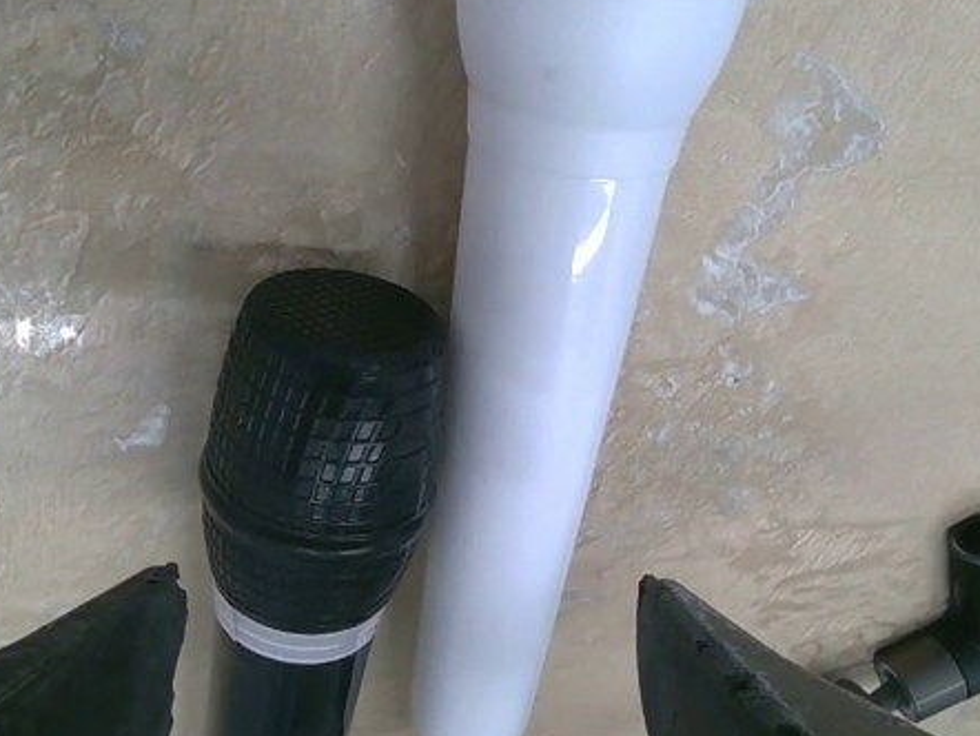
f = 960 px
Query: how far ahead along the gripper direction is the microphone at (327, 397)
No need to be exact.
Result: Approx. 3 cm.
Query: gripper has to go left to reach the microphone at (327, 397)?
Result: yes
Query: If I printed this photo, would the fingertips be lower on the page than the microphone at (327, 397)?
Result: Yes.
